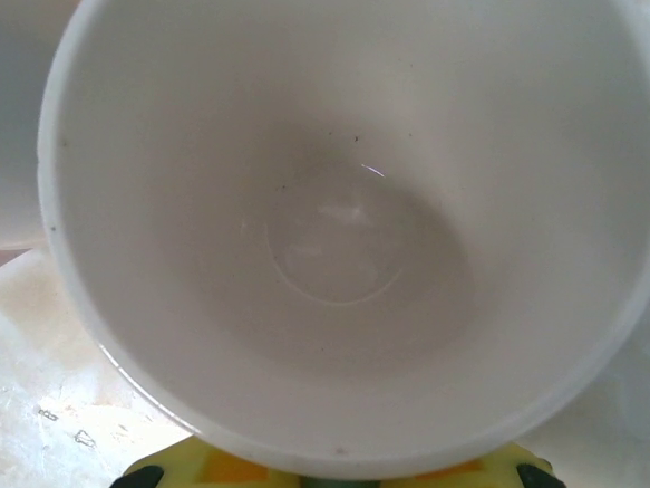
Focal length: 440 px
In the comparison between the point at column 595, row 260 and the point at column 453, row 176, the closer to the camera is the point at column 595, row 260.
Along the camera's viewing axis, the point at column 440, row 176 is 5 inches out.
The distance between the lens and the point at column 416, row 204 is 6 inches.
The camera is separated from the point at column 483, row 184 by 4 inches.
In this image, the depth of the point at column 288, row 213 is roughly 6 inches.
